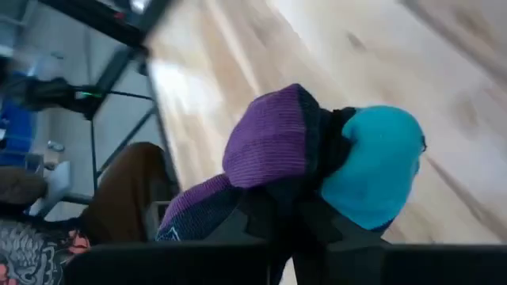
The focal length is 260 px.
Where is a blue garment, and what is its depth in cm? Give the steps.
Location: (365, 189)
Endpoints: (347, 156), (412, 179)
Size in pixels = √((412 - 347)² + (179 - 156)²) = 69 px
True size ≈ 2.8 cm
Distance from the camera = focal length · true size / size in pixels = 260 · 2.8 / 69 = 10.6 cm
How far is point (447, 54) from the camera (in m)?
0.213
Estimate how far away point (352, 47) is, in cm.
26.8
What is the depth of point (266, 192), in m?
0.087
